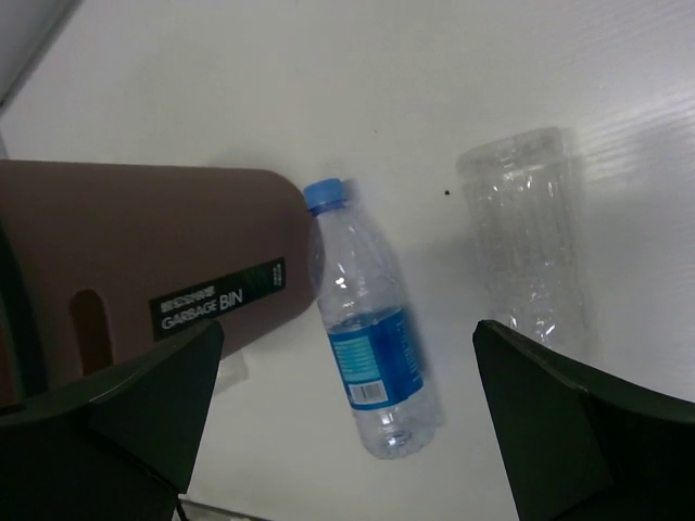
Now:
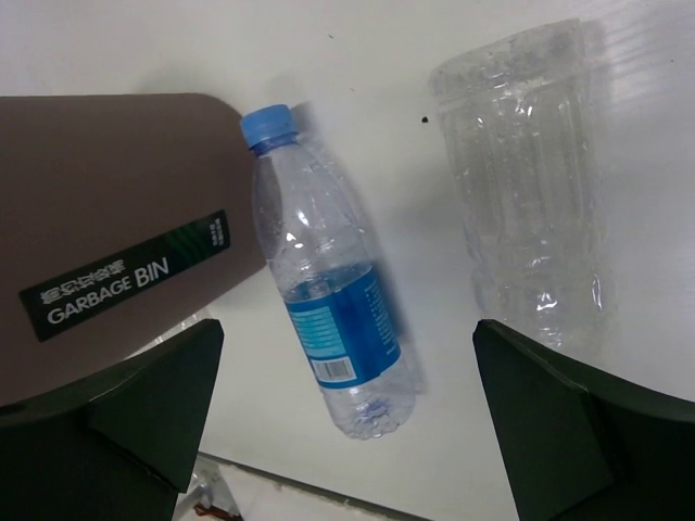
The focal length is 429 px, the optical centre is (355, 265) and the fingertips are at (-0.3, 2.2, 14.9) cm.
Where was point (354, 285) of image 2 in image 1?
[388, 320]
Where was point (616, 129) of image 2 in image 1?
[587, 200]
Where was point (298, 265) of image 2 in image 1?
[342, 302]
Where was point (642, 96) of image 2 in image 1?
[604, 178]
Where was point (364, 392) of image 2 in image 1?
[393, 414]
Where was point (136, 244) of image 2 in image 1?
[224, 275]
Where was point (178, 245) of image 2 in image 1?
[250, 281]
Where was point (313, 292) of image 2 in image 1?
[354, 324]
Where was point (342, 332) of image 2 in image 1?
[377, 358]
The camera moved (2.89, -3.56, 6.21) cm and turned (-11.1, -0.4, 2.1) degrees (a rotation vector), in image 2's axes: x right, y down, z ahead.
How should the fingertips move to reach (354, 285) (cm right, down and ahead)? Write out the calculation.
Same point in image 1: (388, 320)
Lens distortion: small
Corrected for the turn = (388, 320) rotated by (11.1, 0.4, -2.1) degrees = (391, 235)
Disparity in y = 235 - 285 = -50 px
Pixels from centre = 235 - 265 = -30 px
Depth = (focal length * move down - pixels from centre * move ahead) / disparity = (429 * (-3.56) - (-30) * 6.21) / (-50) = (-1527.24 - (-186.3)) / (-50) = -1340.94 / (-50) = 26.8 cm
Right of the camera = (x - centre x) * depth / focal length = (354 - 355) * 26.8 / 429 = -0.1 cm
Down from the camera = (y - centre y) * depth / focal length = (285 - 265) * 26.8 / 429 = 1.2 cm
Offset = (right, down, depth) - fingertips = (-0.1, 1.2, 26.8) - (-0.3, 2.2, 14.9) = (0.2, -1.0, 11.9) cm
Would the fingertips close on that exact spot? no
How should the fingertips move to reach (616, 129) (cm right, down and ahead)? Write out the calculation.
Same point in image 1: (587, 200)
Lens distortion: small
Corrected for the turn = (587, 200) rotated by (11.1, 0.4, -2.1) degrees = (599, 102)
Disparity in y = 102 - 129 = -27 px
Pixels from centre = 102 - 265 = -163 px
Depth = (focal length * move down - pixels from centre * move ahead) / disparity = (429 * (-3.56) - (-163) * 6.21) / (-27) = (-1527.24 - (-1012.23)) / (-27) = -515.01 / (-27) = 19.1 cm
Right of the camera ~ 11.8 cm
Down from the camera ~ -6.1 cm
Offset = (right, down, depth) - fingertips = (11.8, -6.1, 19.1) - (-0.3, 2.2, 14.9) = (12.1, -8.3, 4.2) cm
Would the fingertips close on that exact spot? no
